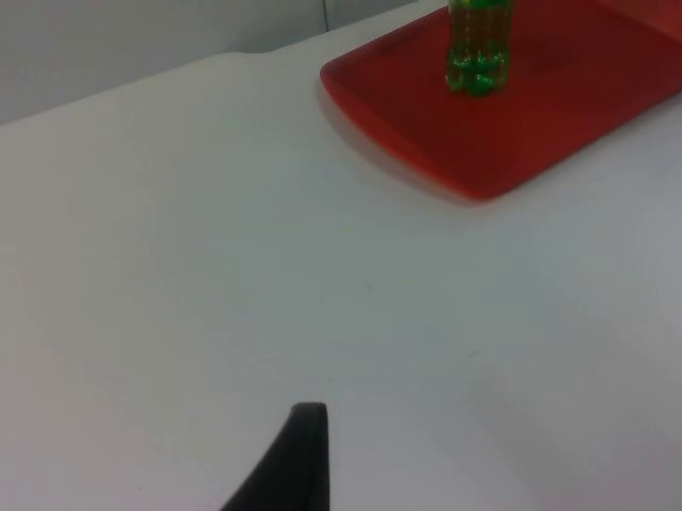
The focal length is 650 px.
1. What's the z-distance of point (392, 40) from the camera?
[1] 134.4 cm
[2] 251.4 cm
[3] 71.8 cm
3
2. What's the z-distance of point (533, 135) from the camera?
[1] 30.3 cm
[2] 120.8 cm
[3] 15.1 cm
[4] 60.5 cm
4
3. What's the z-distance of point (234, 299) from the camera?
[1] 29.2 cm
[2] 51.1 cm
2
4. What's the z-distance of point (197, 125) from the camera?
[1] 33.8 cm
[2] 130.3 cm
[3] 66.4 cm
3
5. What's the z-distance of point (408, 118) from the camera?
[1] 63.5 cm
[2] 33.1 cm
[3] 17.2 cm
1
